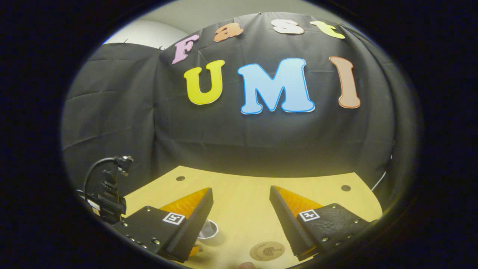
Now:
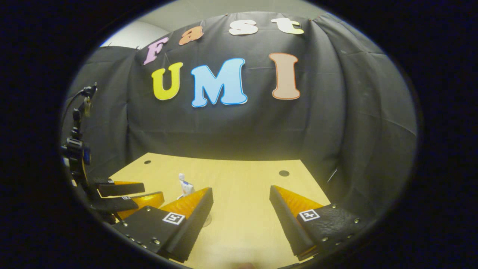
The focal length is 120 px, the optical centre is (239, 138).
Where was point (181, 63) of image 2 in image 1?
[223, 61]
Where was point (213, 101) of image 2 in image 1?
[271, 108]
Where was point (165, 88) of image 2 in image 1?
[202, 90]
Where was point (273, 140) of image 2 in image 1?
[337, 154]
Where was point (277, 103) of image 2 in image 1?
[341, 112]
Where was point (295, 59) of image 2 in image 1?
[351, 65]
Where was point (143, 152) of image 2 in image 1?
[174, 166]
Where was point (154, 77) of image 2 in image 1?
[188, 77]
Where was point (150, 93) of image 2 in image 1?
[183, 97]
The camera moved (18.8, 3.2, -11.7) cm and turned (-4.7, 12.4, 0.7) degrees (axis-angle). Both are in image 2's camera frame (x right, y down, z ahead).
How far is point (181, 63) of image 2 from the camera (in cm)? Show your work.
In image 1: (223, 61)
Lens distortion: too large to triangulate
Depth ≈ 63.7 cm
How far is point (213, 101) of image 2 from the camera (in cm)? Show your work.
In image 1: (271, 108)
Lens distortion: too large to triangulate
Depth ≈ 67.2 cm
